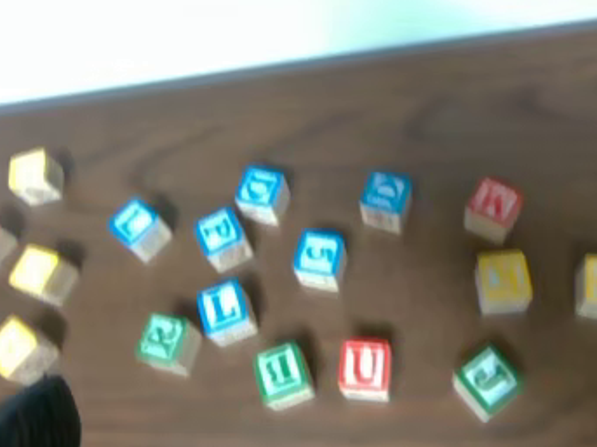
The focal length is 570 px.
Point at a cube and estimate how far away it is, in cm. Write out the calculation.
Position in the image: (286, 388)
Edges: (273, 347), (292, 405)
Apparent span = √((292 - 273)² + (405 - 347)²) = 61 px
Real span ≈ 3.9 cm
Depth = focal length × real span / apparent span = 570 × 3.9 / 61 = 36.4 cm
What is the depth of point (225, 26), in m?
0.487
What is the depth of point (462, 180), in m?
0.444
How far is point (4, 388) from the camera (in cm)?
40.6
